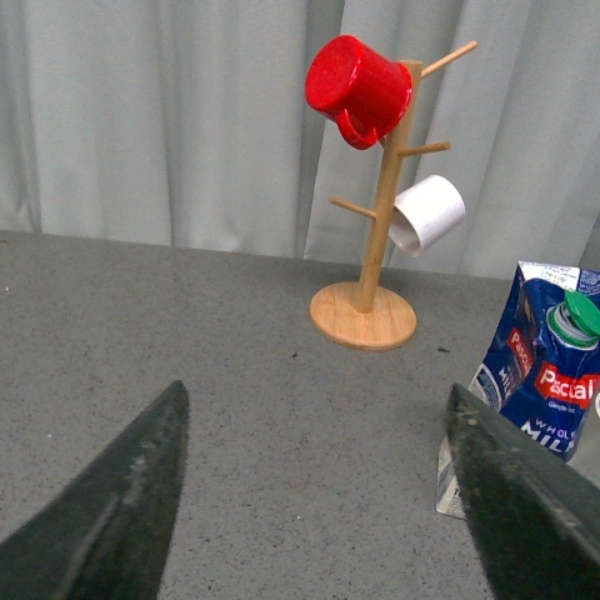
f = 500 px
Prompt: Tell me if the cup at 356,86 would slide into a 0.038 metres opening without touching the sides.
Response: no

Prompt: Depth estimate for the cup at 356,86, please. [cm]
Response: 40.7 centimetres

